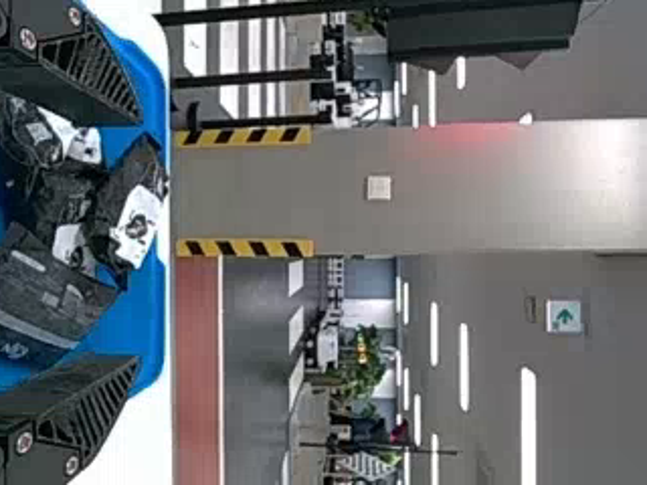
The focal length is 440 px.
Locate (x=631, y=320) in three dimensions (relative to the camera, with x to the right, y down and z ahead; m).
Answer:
(1.853, 0.471, 2.731)

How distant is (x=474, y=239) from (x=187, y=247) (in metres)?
1.58

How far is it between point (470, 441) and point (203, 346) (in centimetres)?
482.5

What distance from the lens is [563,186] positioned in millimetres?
2323

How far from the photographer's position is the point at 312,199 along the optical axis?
7.932 ft

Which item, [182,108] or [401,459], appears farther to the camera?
[401,459]

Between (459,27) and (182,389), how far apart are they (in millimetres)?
2451

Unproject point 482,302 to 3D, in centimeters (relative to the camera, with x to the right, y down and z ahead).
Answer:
(205.5, 77.9, 582.1)

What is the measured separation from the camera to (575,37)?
3.38 m

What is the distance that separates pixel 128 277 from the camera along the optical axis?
416 millimetres

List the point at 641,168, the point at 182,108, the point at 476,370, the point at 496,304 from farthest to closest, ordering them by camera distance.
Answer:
the point at 476,370
the point at 496,304
the point at 182,108
the point at 641,168

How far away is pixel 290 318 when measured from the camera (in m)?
7.24

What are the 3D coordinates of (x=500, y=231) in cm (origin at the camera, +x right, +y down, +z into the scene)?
(91.9, -5.8, 233.8)

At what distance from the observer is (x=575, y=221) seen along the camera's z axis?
231.1 cm

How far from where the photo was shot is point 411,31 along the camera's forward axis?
1.74 metres

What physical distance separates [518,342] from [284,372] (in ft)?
11.13

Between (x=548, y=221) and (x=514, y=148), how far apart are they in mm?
418

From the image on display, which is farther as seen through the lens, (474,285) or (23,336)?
(474,285)

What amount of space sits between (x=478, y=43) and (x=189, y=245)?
1.76 meters

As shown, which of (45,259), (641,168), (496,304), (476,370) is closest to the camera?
(45,259)

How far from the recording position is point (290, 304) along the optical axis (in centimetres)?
725.3

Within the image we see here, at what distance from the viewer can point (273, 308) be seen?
18.829 ft

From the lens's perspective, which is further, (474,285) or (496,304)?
(474,285)
